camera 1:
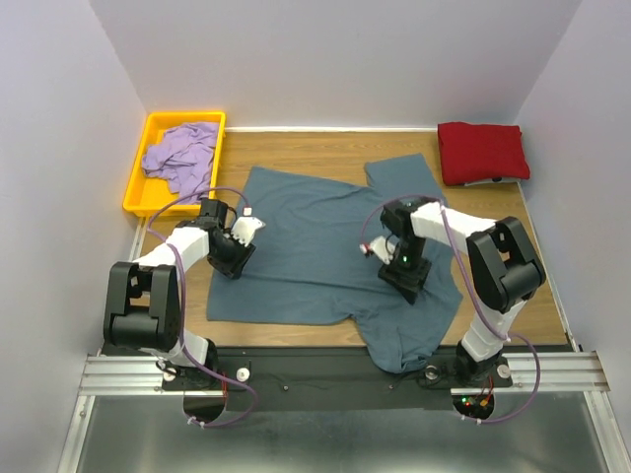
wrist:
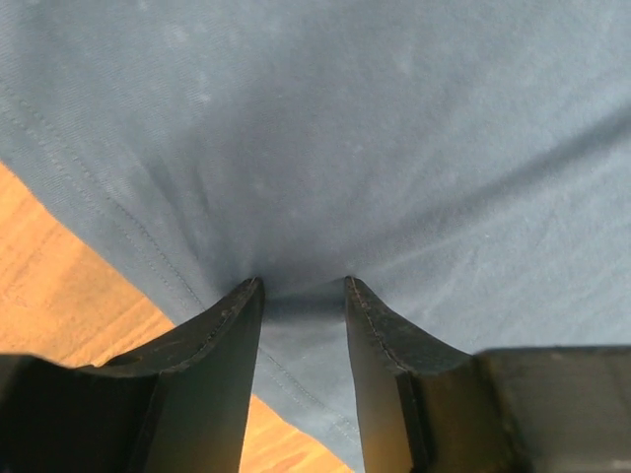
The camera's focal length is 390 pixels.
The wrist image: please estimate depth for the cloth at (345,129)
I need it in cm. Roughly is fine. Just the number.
12

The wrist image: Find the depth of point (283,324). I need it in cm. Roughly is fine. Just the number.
16

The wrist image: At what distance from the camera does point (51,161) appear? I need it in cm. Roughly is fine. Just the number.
12

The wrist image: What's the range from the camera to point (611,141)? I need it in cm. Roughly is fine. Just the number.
12

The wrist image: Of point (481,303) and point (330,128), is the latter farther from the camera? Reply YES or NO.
NO.

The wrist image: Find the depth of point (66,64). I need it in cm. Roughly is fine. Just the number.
11

